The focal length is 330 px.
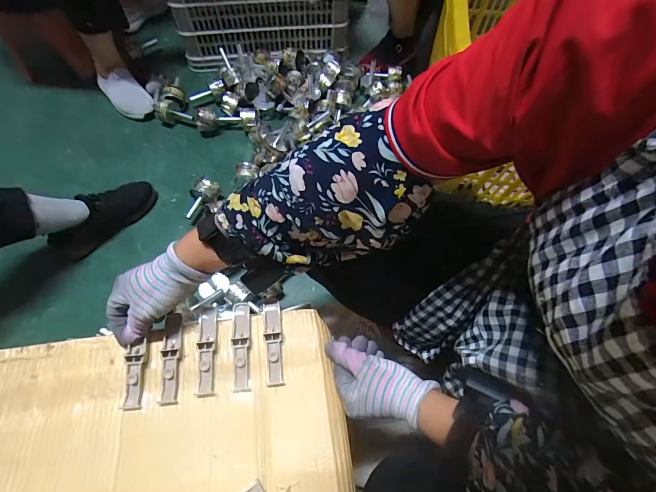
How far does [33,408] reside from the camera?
0.361 metres

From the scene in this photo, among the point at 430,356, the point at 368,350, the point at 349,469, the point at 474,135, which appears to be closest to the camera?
the point at 474,135

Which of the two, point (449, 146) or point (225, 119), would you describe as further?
point (225, 119)

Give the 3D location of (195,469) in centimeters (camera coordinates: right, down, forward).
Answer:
(-13.7, 23.2, 33.7)

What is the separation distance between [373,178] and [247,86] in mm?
796

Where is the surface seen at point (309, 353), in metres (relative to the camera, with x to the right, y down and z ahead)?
(-0.022, 0.129, 0.390)

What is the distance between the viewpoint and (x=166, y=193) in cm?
81.5

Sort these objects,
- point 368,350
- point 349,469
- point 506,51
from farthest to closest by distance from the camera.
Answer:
point 368,350 > point 349,469 > point 506,51

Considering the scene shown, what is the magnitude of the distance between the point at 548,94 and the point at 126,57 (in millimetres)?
1163

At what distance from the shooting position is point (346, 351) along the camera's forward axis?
375 mm

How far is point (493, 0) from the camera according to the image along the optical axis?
0.822 metres

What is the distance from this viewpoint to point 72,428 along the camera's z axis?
13.85 inches

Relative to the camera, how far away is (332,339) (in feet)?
1.315

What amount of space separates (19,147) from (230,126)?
0.629 metres

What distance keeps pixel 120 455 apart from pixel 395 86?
40.14 inches

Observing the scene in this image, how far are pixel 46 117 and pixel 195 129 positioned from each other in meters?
0.438

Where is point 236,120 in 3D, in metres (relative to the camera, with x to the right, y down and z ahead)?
(-0.251, -0.345, 0.898)

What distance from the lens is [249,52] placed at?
3.310ft

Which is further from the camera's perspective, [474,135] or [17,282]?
[17,282]

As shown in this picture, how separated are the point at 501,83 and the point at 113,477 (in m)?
0.485

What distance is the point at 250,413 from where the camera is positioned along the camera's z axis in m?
0.360

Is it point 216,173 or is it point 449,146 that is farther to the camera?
point 216,173

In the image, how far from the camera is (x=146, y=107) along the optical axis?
908mm
